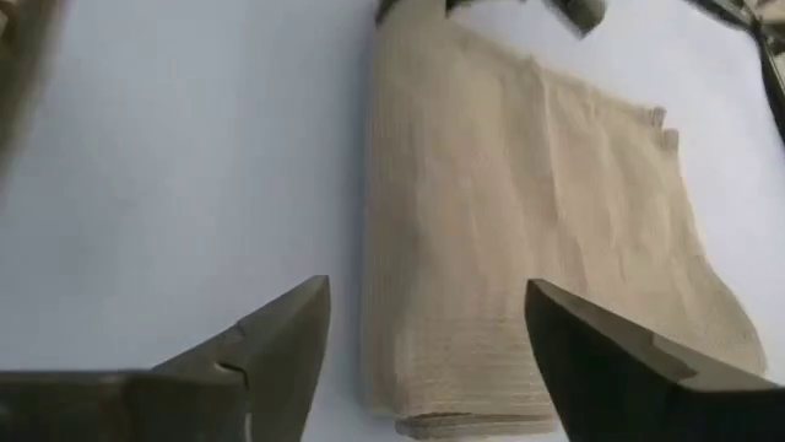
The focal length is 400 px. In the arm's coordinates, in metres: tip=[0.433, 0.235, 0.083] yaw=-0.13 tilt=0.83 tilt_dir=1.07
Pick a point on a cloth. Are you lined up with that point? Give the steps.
Cloth: pixel (535, 183)
Where the gripper would land if lowered vertically: (344, 330)
Gap right in the image ~ 0.119 m
Gap up in the image ~ 0.097 m
Image right, in the arm's axes = (cos(yaw), sin(yaw)) = (cos(-0.13), sin(-0.13)) = (0.992, -0.130)
Image up, in the arm's axes = (-sin(yaw), cos(yaw)) = (0.130, 0.992)
Move = gap right * image right + gap up * image up = 0.119 * (0.992, -0.130) + 0.097 * (0.130, 0.992) = (0.131, 0.081) m
New position = tip + move = (0.433, 0.235) + (0.131, 0.081) = (0.564, 0.316) m
Length of the move = sqrt(0.131**2 + 0.081**2) = 0.154 m
Lined up (within 0.02 m)? 0.154 >= 0.02, so no
